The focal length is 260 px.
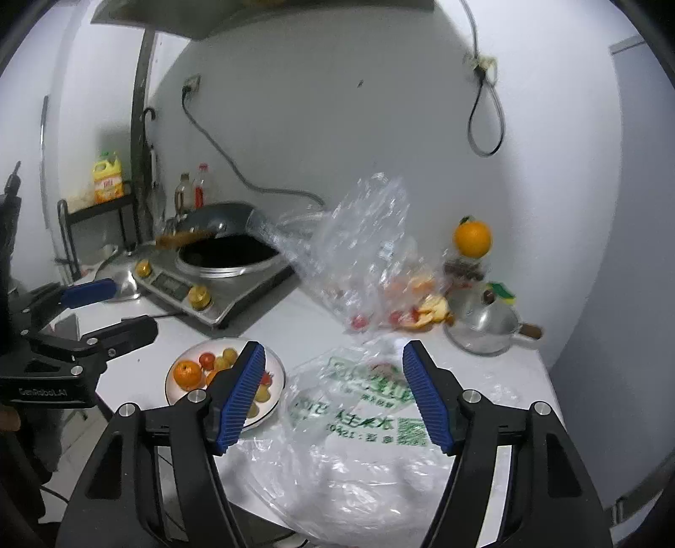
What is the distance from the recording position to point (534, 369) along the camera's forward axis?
1.246 feet

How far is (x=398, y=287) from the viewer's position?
0.48 m

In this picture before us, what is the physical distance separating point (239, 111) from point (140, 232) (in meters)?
0.71

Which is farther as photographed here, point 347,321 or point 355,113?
point 355,113

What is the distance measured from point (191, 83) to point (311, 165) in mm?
654

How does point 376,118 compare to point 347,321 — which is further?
point 376,118

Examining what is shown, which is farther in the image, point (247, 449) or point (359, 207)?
point (359, 207)

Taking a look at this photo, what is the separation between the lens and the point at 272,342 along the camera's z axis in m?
0.44

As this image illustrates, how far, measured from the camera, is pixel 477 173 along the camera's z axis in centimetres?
58.2

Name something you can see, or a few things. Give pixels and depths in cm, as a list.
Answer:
- big orange [472,237]: 53.6 cm
- shiny steel pot [485,325]: 42.5 cm
- flat thin bag [362,404]: 33.6 cm

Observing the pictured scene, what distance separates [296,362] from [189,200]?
2.427 feet

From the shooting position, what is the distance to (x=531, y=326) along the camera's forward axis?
408 mm

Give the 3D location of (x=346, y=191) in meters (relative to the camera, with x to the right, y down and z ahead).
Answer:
(0.040, -0.243, 0.721)

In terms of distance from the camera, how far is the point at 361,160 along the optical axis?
673mm

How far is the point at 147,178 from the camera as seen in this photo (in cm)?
88.1

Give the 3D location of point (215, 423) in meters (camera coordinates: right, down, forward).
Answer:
(-0.037, 0.047, 0.066)

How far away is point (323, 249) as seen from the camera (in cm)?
46.5

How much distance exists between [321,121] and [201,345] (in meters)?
0.65
